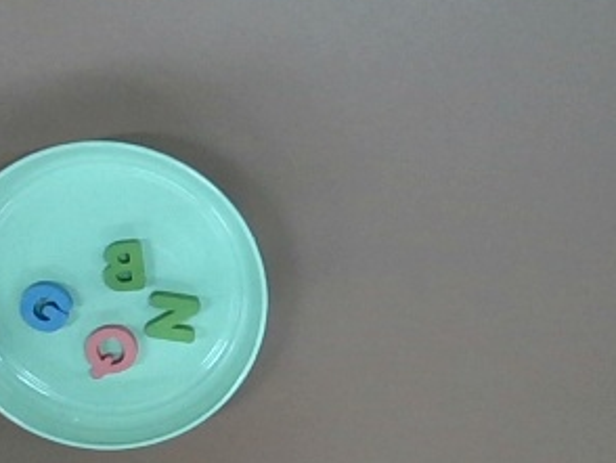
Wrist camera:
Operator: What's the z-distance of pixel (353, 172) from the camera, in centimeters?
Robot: Pixel (353, 172) is at a depth of 51 centimetres.
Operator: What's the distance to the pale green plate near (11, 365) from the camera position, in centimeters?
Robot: The range from the camera to the pale green plate near (11, 365) is 50 centimetres.
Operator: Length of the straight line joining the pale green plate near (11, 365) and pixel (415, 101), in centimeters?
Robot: The distance from the pale green plate near (11, 365) to pixel (415, 101) is 30 centimetres.
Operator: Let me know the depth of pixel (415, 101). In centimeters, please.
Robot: Measured from the camera, pixel (415, 101) is 50 centimetres away.
